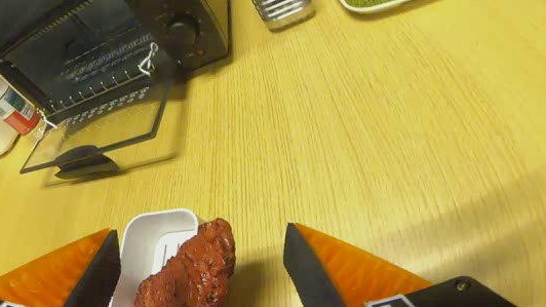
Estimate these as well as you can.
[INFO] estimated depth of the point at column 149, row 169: 34.5 centimetres
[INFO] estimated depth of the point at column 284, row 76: 34.6 centimetres
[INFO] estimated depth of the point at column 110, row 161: 34.3 centimetres
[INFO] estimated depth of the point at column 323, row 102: 30.4 centimetres
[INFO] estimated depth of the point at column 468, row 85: 24.4 centimetres
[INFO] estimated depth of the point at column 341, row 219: 23.4 centimetres
